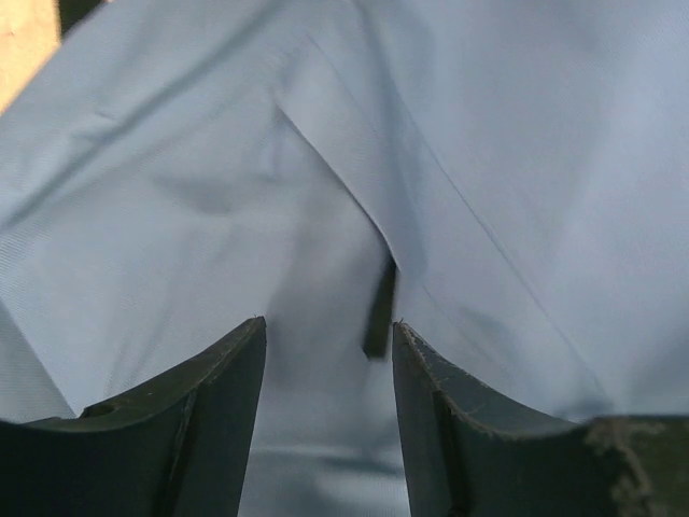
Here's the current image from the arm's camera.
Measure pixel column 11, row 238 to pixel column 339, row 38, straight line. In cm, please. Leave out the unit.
16.5
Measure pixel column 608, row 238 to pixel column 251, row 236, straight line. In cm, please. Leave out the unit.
15.4
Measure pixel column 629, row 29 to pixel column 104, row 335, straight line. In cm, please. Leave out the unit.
25.3
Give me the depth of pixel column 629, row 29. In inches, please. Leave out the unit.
6.5
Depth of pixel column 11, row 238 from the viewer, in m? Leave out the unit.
0.180
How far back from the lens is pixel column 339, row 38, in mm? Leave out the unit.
176
